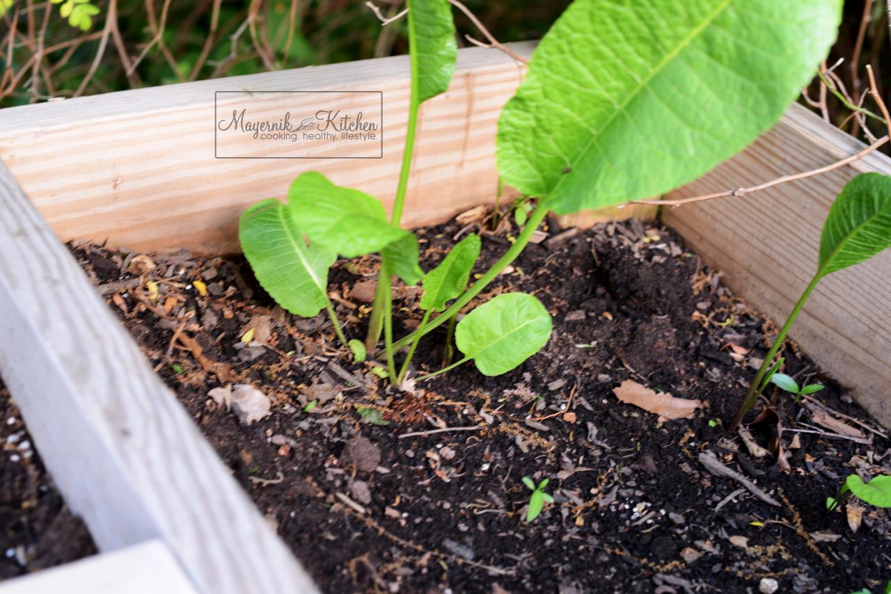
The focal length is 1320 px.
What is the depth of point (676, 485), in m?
0.77
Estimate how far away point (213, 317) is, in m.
0.80
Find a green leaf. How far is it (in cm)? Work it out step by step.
Position in the image: (284, 258)
Edge pixels: (251, 206), (318, 311)
Size in pixels = √((318 − 251)² + (311 − 206)²) = 125 px
True size ≈ 7.4 cm
Distance from the camera = focal length × true size ÷ size in pixels = 1320 × 7.4 ÷ 125 = 78.1 cm
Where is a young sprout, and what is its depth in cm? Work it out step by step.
Position in the image: (794, 386)
Edge pixels: (770, 380), (818, 391)
Size in pixels = √((818 − 770)² + (391 − 380)²) = 49 px
True size ≈ 3.1 cm
Distance from the camera = focal length × true size ÷ size in pixels = 1320 × 3.1 ÷ 49 = 83.5 cm
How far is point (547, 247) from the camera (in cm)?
93.2
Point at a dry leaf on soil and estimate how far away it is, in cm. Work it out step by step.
Position in the image: (657, 400)
Edge pixels: (613, 388), (695, 412)
Size in pixels = √((695 − 613)² + (412 − 388)²) = 85 px
True size ≈ 5.3 cm
Distance from the camera = focal length × true size ÷ size in pixels = 1320 × 5.3 ÷ 85 = 82.3 cm
